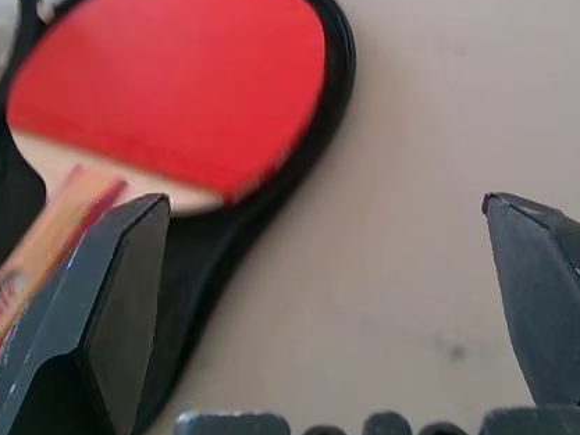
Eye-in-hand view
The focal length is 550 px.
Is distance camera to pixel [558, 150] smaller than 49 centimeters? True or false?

True.

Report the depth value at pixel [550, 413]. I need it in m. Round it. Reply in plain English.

The distance from the camera to pixel [550, 413] is 0.06 meters.

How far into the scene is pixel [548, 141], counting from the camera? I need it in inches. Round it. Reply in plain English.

In camera coordinates, pixel [548, 141] has a depth of 10 inches.

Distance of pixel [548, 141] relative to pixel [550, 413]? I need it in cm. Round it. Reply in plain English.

The segment joining pixel [550, 413] and pixel [548, 141] has a length of 22 centimeters.

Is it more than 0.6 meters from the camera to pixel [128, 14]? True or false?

False.

